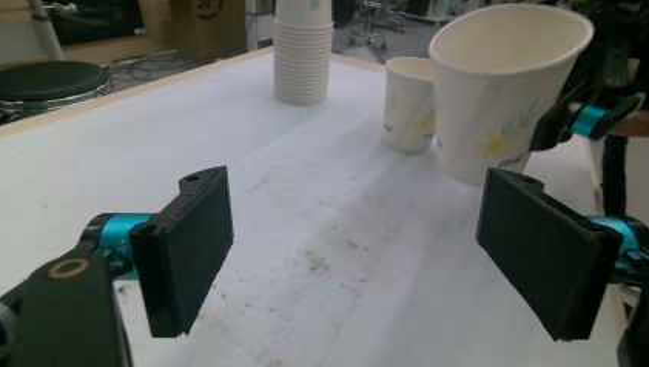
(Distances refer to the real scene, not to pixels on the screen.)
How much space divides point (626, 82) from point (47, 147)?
436 mm

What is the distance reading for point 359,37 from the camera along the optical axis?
3250mm

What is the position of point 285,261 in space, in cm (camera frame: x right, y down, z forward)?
(-2.5, 5.1, 22.2)

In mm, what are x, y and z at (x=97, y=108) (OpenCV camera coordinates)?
(-260, -86, 382)

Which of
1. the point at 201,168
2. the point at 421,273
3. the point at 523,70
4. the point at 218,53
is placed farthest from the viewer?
the point at 218,53

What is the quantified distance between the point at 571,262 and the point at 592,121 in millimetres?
136

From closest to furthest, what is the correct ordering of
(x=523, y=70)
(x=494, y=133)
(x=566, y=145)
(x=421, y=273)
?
(x=523, y=70) → (x=494, y=133) → (x=421, y=273) → (x=566, y=145)

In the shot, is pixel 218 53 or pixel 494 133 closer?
pixel 494 133

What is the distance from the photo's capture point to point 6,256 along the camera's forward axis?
0.683 ft

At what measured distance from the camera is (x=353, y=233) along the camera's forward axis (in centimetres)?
24.8

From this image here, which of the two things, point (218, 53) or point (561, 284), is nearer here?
point (561, 284)

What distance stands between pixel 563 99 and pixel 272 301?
0.635 feet

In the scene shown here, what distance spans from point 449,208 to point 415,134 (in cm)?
8.9

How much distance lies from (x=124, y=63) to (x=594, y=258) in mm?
2797

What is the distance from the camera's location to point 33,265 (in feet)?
0.669

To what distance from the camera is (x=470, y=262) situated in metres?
0.232

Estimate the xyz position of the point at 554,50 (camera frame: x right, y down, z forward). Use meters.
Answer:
(0.119, -0.069, 0.171)

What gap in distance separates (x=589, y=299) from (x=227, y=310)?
17.1 centimetres

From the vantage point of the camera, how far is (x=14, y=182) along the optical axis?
26.6 cm

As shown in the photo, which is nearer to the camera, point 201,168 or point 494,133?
point 494,133

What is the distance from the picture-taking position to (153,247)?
0.066 m

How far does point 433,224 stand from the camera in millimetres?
262

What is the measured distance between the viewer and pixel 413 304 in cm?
20.2
